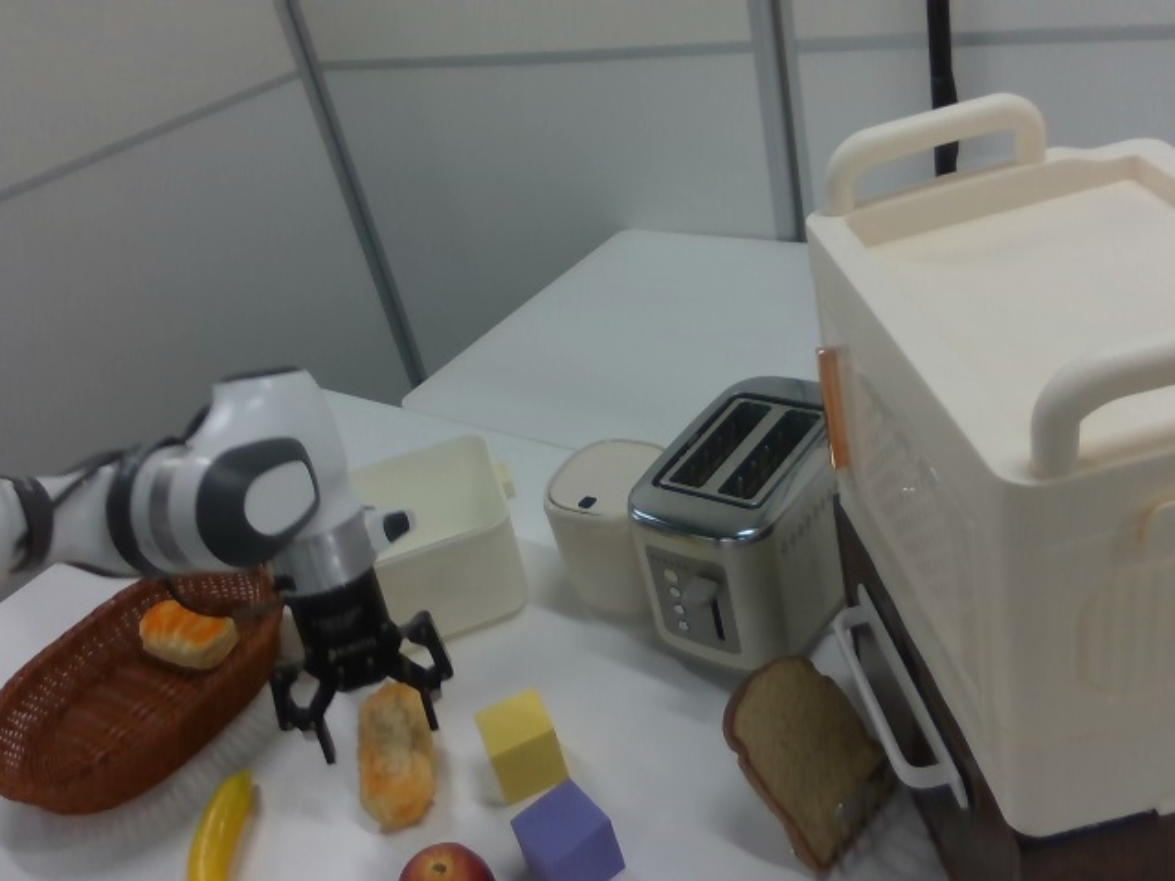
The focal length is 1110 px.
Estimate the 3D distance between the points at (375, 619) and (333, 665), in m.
0.059
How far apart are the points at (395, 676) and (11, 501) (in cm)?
40.1
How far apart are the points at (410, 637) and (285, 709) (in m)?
0.120
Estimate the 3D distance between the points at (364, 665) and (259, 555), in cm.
18.0
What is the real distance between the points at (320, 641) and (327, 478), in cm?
14.0
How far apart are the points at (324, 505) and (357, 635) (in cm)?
11.7
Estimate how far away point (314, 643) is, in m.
0.923
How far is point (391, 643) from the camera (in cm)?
95.7
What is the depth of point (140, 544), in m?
0.810
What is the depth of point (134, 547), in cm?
81.4
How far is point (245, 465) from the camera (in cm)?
80.2
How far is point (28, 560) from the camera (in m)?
0.768
